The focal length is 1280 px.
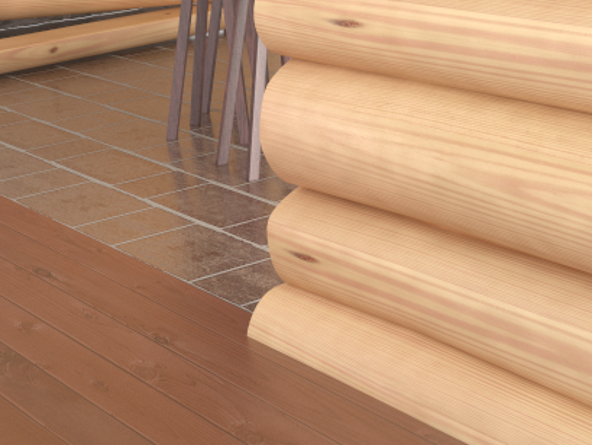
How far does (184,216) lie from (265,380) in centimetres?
161

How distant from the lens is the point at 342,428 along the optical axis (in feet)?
11.6

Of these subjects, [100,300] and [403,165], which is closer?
[403,165]

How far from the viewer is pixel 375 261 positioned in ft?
12.2

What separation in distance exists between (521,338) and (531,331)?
0.14ft

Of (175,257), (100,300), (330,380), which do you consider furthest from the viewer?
(175,257)

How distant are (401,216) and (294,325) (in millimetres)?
493

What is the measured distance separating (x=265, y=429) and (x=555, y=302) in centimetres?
84

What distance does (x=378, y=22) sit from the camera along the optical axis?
3.50m

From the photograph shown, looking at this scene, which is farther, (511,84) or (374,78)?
(374,78)

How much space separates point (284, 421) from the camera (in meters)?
3.57

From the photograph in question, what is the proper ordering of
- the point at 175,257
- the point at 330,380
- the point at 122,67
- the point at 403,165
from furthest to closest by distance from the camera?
the point at 122,67 → the point at 175,257 → the point at 330,380 → the point at 403,165

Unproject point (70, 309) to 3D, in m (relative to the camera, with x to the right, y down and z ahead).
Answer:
(-0.77, 0.30, 4.35)

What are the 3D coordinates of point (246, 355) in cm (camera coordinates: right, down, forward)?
(-15, 41, 398)

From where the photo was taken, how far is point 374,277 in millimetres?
3730

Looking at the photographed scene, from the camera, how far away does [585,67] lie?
3.02m

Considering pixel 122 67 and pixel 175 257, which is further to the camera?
pixel 122 67

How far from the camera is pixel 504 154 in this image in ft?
10.6

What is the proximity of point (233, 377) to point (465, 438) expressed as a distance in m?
0.74

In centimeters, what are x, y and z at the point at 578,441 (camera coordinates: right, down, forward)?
(68, 53, 321)

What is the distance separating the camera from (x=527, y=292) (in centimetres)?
334

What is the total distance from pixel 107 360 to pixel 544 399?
135cm

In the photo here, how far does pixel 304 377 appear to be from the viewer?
384 cm
